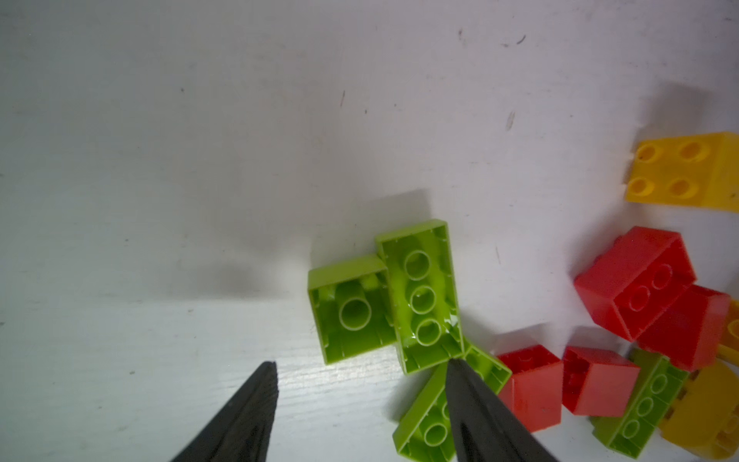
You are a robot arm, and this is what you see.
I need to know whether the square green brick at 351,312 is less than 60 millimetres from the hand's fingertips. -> Yes
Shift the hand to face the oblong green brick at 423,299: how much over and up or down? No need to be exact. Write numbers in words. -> Right thirty millimetres, up three millimetres
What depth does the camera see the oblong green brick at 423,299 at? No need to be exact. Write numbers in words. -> One hundred twenty-four millimetres
